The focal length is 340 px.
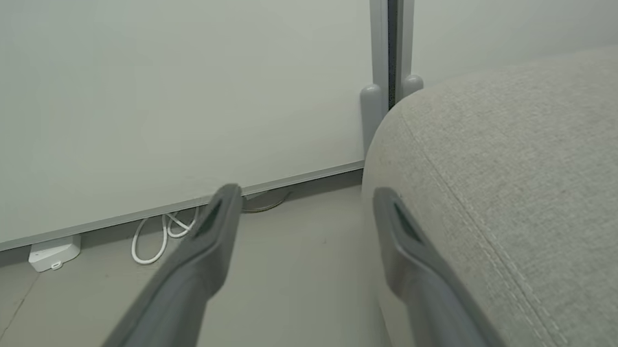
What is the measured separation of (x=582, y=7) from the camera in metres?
0.581

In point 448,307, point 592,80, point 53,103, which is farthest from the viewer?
point 53,103

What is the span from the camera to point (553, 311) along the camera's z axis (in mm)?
147

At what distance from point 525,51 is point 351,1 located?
355 mm

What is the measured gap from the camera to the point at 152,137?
1.923 ft

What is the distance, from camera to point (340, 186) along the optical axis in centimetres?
76.7

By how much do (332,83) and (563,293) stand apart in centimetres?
49.6

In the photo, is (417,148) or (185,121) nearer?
(417,148)

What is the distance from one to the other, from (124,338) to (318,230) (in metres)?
0.621

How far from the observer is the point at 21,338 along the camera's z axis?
563 millimetres

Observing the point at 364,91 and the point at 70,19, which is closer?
the point at 70,19

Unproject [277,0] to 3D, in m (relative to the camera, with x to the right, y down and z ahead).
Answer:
(-0.048, -0.257, 0.497)

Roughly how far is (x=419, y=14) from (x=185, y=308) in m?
0.596

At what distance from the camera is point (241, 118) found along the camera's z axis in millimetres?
595

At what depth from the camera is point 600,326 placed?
0.134 meters

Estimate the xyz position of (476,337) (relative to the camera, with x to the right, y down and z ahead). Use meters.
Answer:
(0.031, 0.030, 0.061)

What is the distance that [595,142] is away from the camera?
0.665 feet

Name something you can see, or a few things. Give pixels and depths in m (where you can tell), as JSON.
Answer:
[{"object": "pale wall", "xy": [113, 72], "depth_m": 0.513}, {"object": "looped white cable", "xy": [161, 240]}]
